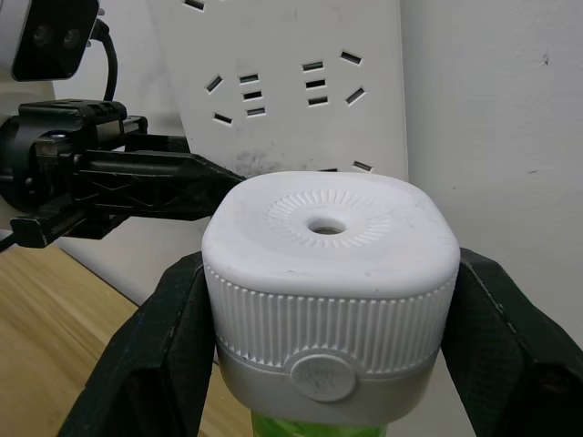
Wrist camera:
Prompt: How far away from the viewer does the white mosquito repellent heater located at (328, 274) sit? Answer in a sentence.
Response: The camera is 65 mm from the white mosquito repellent heater located at (328, 274).

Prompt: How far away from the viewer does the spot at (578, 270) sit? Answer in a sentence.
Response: The camera is 154 mm from the spot at (578, 270).

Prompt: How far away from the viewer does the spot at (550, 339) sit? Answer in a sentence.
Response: The camera is 60 mm from the spot at (550, 339).

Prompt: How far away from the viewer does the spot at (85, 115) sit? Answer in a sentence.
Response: The camera is 140 mm from the spot at (85, 115).

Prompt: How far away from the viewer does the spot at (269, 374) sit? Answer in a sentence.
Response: The camera is 74 mm from the spot at (269, 374).

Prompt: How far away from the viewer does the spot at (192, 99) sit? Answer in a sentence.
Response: The camera is 128 mm from the spot at (192, 99).

